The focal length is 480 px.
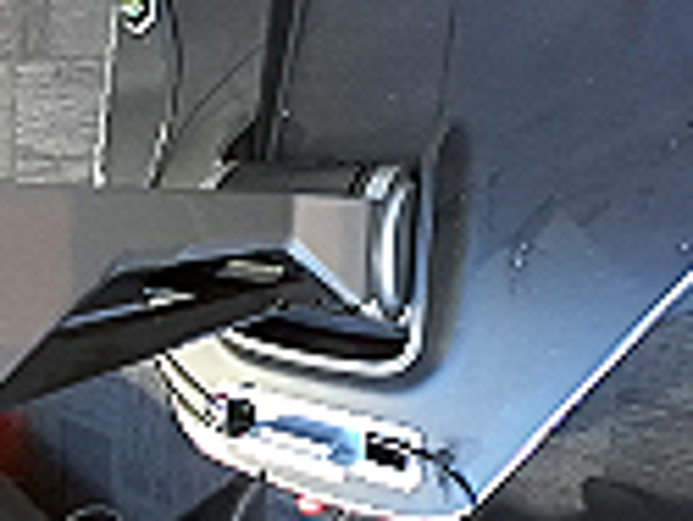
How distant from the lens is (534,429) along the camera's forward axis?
0.387 m

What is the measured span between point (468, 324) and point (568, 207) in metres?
0.122

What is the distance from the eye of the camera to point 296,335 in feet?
1.607

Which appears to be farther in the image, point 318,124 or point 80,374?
point 318,124

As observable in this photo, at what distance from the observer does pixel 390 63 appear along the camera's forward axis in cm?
47.6

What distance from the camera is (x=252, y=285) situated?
0.278m

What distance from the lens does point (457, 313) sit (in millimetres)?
412

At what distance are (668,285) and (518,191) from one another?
0.127 m

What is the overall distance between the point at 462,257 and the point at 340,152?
166mm

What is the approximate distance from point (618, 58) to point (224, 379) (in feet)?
1.502

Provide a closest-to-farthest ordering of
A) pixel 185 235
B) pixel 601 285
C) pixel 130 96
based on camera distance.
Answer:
pixel 185 235, pixel 601 285, pixel 130 96

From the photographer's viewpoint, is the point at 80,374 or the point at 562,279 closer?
the point at 80,374

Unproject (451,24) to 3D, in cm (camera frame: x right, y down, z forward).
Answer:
(9.8, -22.1, 45.5)

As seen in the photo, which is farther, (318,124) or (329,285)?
(318,124)

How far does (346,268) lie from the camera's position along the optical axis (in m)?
0.323

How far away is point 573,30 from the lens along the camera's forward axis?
0.381 meters

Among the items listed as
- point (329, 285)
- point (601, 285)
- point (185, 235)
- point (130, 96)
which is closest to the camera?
point (185, 235)

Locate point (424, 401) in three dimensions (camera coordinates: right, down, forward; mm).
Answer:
(68, 123, 422)

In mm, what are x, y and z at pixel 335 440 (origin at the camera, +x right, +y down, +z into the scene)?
(-10, 170, 454)

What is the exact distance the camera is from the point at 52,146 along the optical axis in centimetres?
102.7

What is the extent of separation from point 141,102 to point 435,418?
0.478m

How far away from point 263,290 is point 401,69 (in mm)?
299

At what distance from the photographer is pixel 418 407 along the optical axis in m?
0.424
